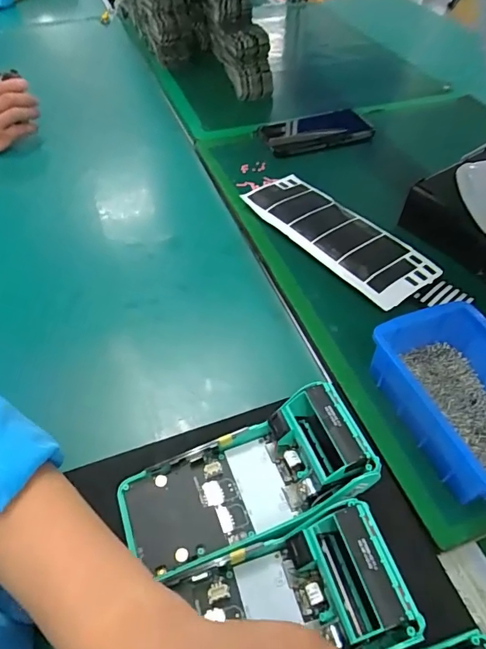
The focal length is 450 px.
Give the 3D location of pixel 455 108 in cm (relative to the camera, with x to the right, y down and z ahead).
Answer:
(38.0, -38.5, 79.9)

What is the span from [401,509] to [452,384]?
119 millimetres

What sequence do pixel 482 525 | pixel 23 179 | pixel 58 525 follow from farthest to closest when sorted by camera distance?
pixel 23 179 → pixel 482 525 → pixel 58 525

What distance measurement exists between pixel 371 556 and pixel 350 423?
0.271 ft

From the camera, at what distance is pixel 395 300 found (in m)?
0.450

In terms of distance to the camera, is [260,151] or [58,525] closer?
[58,525]

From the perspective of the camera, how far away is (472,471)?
300mm

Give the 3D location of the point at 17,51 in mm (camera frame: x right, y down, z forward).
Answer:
(-584, -708, 1160)

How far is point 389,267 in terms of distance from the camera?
1.567ft

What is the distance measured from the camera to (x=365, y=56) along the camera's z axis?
998 millimetres

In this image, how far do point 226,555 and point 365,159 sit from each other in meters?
0.616

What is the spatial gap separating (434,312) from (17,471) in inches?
13.06

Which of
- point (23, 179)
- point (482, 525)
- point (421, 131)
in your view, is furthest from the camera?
point (421, 131)

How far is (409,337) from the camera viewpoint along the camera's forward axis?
0.386 meters

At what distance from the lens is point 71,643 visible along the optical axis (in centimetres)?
21.0

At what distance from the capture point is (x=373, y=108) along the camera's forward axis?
77.2 cm

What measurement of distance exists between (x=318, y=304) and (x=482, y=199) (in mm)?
209

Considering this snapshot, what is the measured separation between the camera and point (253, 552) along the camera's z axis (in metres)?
0.295

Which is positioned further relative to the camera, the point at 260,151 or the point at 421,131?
the point at 421,131

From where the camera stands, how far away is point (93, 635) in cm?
20.8

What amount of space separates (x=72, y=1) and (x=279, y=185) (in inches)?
49.04

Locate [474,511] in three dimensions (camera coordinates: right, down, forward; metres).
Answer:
(0.168, 0.136, 0.325)

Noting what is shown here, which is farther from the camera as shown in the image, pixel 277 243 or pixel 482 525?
pixel 277 243
